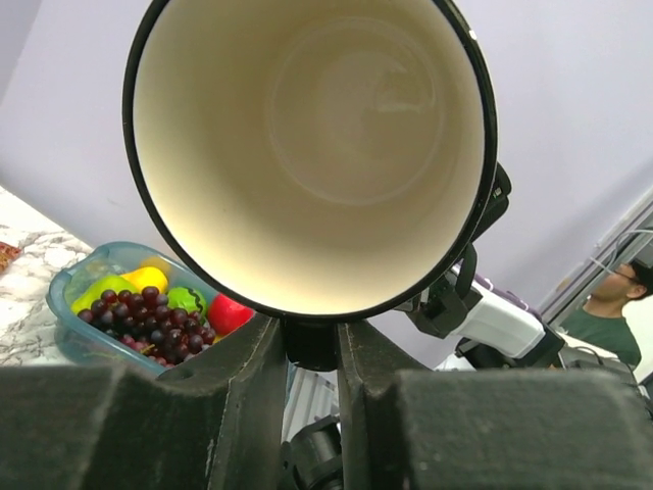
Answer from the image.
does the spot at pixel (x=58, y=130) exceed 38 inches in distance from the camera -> no
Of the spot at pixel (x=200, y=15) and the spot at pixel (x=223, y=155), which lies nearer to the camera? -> the spot at pixel (x=200, y=15)
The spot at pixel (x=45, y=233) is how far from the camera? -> 27.4 inches
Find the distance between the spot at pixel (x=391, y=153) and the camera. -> 5.4 inches
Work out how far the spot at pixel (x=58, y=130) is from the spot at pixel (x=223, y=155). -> 31.5 inches
